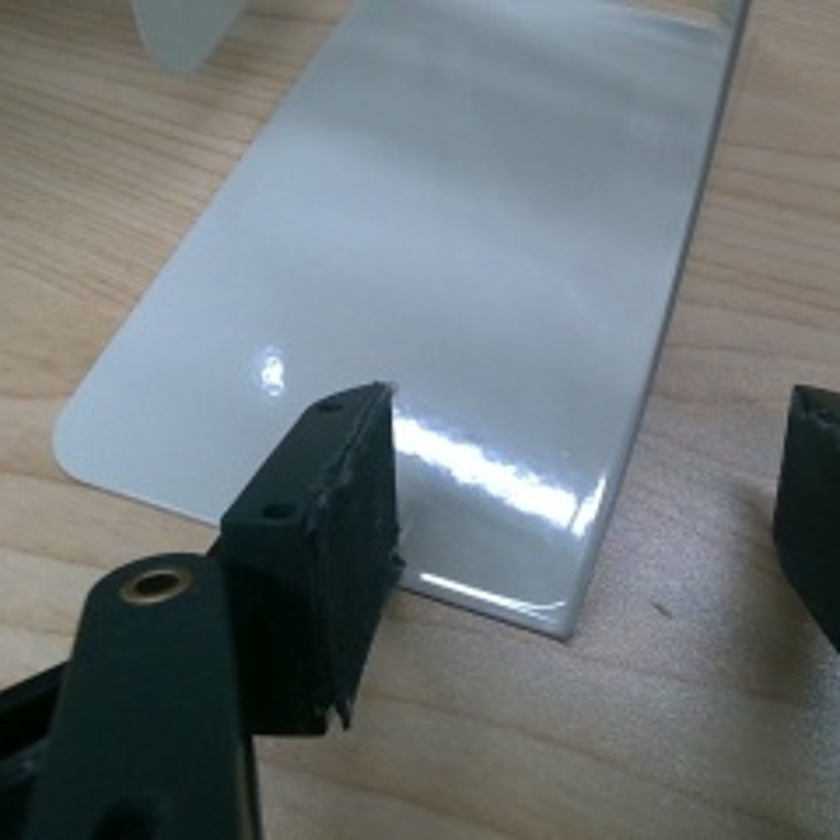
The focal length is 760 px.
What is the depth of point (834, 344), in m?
0.124
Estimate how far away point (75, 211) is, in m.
0.141
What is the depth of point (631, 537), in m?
0.108
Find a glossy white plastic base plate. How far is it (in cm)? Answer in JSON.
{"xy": [432, 246], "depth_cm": 13.4}
